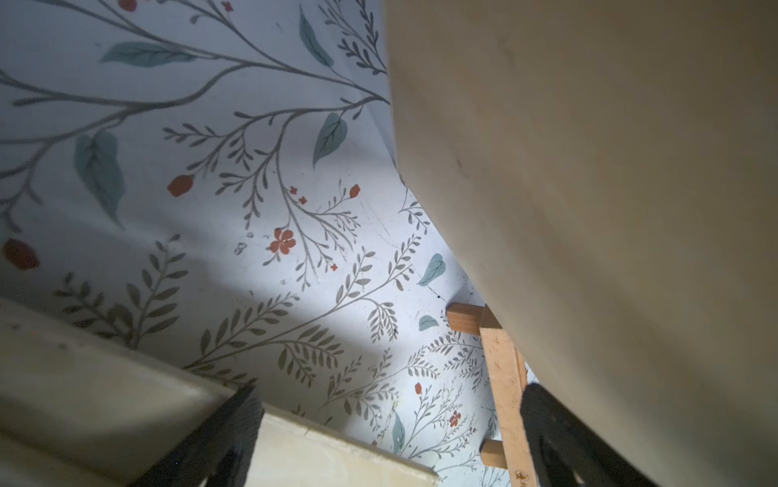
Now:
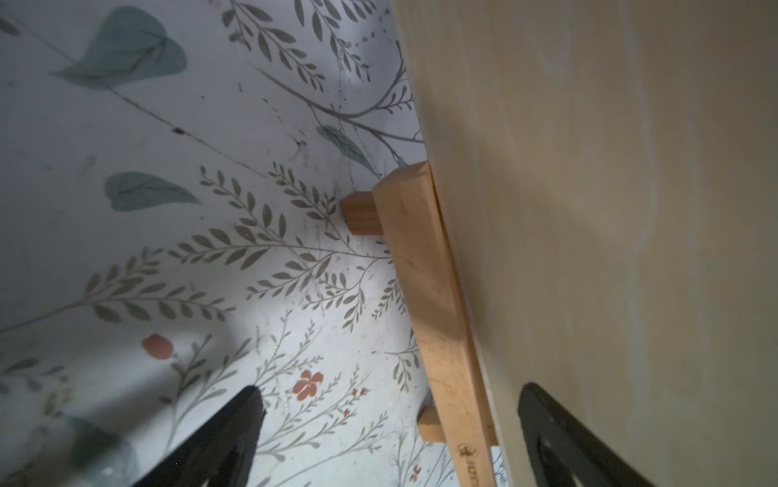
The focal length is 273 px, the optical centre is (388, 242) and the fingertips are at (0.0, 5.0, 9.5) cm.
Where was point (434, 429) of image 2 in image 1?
[495, 457]
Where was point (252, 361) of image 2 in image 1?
[440, 401]
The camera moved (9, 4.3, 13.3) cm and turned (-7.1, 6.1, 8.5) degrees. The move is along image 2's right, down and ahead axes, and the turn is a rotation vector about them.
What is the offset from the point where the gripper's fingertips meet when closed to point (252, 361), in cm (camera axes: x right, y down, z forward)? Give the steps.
Same point in image 1: (440, 401)
Lens distortion: small
With the camera's turn undone = (440, 401) rotated by (7.1, -6.1, -8.5) degrees = (427, 350)
Parallax in x = 427 - 252 = 175 px
Pixels from centre = 427 - 388 = 39 px
Depth = (focal length × move right - pixels from centre × move ahead) / parallax = (273 × 9 - 39 × 13.3) / 175 = (2457 - 518.7) / 175 = 1938.3 / 175 = 11.1 cm
Right of the camera ≈ -5.5 cm
Down from the camera ≈ 4.5 cm
From the fingertips = (right, down, depth) - fingertips = (-5.5, 4.5, 11.1) - (0.0, 5.0, 9.5) = (-5.5, -0.5, 1.6) cm
Between the fingers? no
